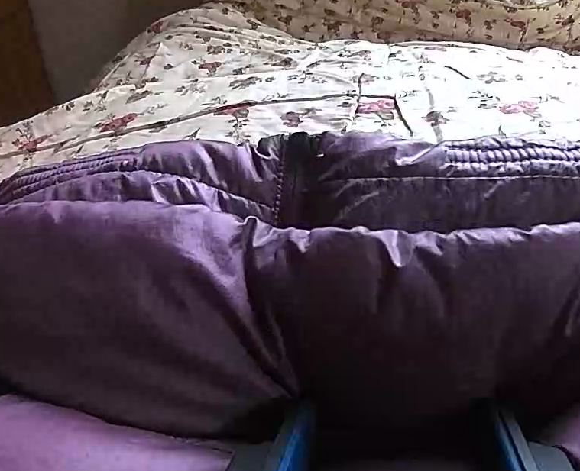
The point at (286, 407) has a depth from the camera of four inches.
Between the point at (52, 120) and the point at (392, 407), the one more in the foreground is the point at (392, 407).
Of the point at (349, 19) and the point at (204, 213), the shallower in depth is the point at (204, 213).
